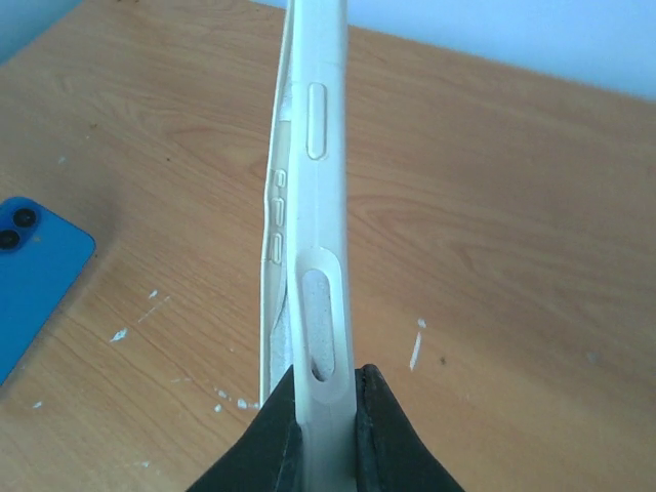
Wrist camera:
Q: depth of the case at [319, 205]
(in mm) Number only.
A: 73
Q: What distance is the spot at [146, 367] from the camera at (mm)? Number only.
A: 285
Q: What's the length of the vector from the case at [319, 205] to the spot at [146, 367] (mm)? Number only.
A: 265
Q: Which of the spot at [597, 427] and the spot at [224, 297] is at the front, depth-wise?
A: spot at [597, 427]
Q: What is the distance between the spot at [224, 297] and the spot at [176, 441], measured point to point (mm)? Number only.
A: 100
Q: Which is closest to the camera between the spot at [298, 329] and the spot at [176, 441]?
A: spot at [298, 329]
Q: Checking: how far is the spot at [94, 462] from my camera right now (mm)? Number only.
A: 259
